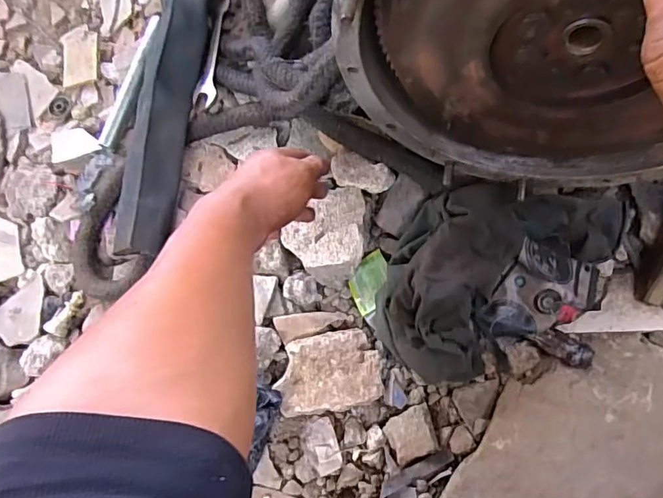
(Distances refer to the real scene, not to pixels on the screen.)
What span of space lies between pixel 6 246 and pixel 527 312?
25.04 inches

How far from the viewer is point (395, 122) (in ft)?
1.474

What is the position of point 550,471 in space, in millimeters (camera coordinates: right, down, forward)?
(231, 235, 495)

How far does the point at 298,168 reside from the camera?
1.241 feet

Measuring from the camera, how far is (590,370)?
1.701 feet

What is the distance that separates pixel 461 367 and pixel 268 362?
0.220 m

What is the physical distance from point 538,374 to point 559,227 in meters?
0.172

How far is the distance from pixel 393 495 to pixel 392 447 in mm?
50

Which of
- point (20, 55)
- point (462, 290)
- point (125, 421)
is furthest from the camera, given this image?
point (20, 55)

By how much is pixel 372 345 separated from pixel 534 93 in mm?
319

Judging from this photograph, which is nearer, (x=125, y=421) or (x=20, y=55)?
(x=125, y=421)

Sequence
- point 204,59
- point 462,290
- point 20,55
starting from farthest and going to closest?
point 20,55 → point 204,59 → point 462,290

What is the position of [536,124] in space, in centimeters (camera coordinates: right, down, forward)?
(18.7, -11.3, 44.2)

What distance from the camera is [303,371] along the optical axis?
56.1 centimetres

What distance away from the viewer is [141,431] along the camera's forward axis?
0.592 ft

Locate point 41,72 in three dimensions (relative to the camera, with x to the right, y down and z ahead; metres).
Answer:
(-0.382, -0.232, 0.701)

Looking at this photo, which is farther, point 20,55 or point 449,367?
point 20,55

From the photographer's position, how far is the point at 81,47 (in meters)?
0.684

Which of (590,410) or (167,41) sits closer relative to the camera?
(590,410)

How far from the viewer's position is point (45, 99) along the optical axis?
69.7 centimetres

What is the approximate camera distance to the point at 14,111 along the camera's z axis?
2.263 ft

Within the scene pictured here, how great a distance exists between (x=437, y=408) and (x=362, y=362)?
3.95 inches

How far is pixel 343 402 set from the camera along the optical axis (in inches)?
21.56
